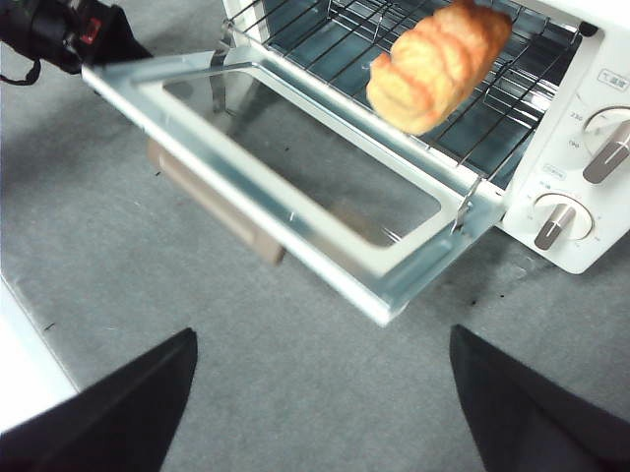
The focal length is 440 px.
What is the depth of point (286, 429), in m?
0.311
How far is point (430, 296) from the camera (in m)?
0.349
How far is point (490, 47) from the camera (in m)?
0.293
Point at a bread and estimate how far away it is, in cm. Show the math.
Pixel: (438, 65)
Endpoints: (409, 29), (469, 94)
Apparent size = sqrt((469 - 409)**2 + (94 - 29)**2) = 88 px
Real size ~ 6.0 cm
Depth = focal length * real size / apparent size = 440 * 6.0 / 88 = 30.0 cm
